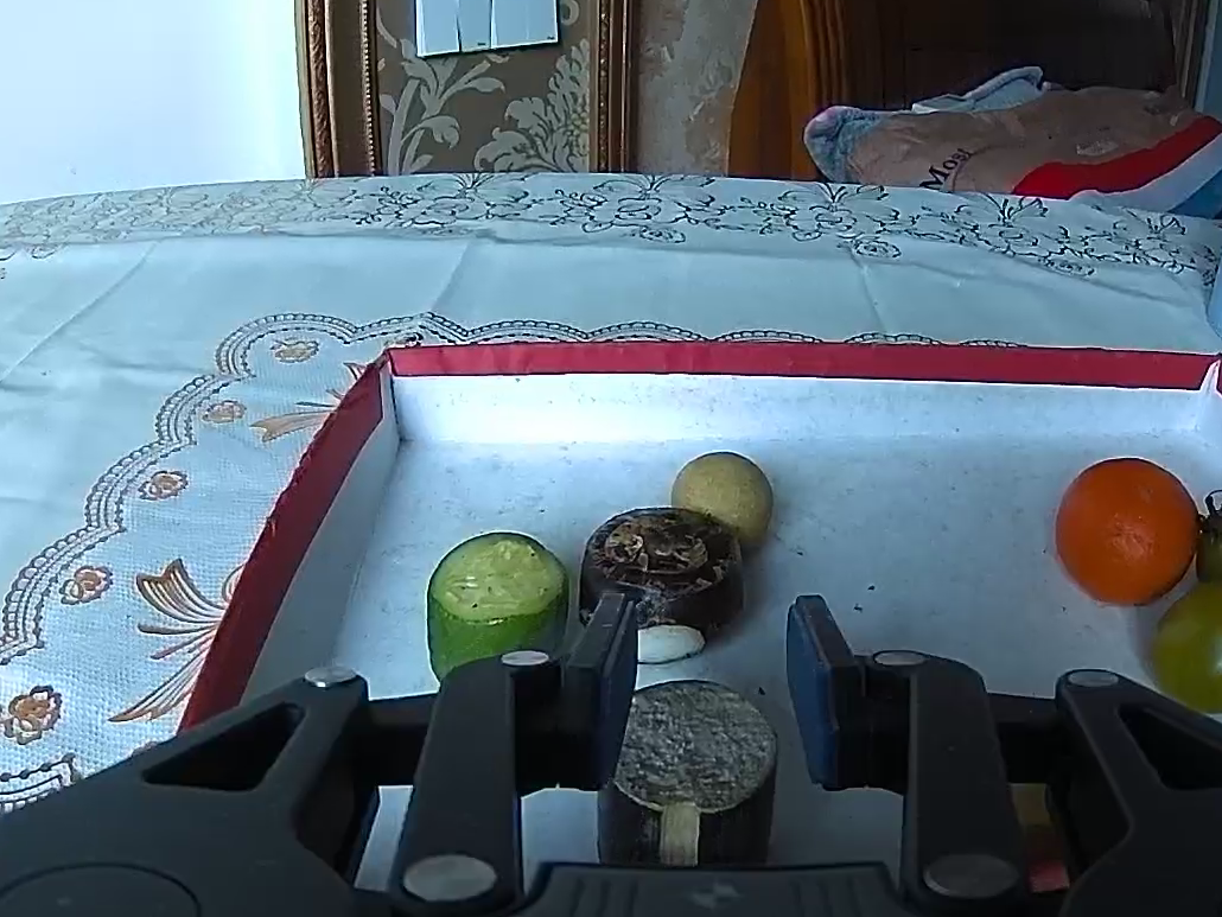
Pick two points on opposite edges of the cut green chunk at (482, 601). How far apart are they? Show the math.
Actual size ≈ 3.3 cm
Edge pixels: (427, 616), (566, 579)
Size in the image = sqrt((566 - 427)^2 + (616 - 579)^2) = 144 px
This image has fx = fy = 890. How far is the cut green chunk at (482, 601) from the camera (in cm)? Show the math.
Depth = focal length * actual size / size in the image = 890 * 3.3 / 144 = 20.4 cm
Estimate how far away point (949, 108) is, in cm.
131.0
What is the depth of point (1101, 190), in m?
1.117
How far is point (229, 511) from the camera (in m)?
0.252
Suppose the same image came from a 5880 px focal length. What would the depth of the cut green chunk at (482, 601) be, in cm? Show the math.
Depth = focal length * actual size / size in the image = 5880 * 3.3 / 144 = 134.8 cm
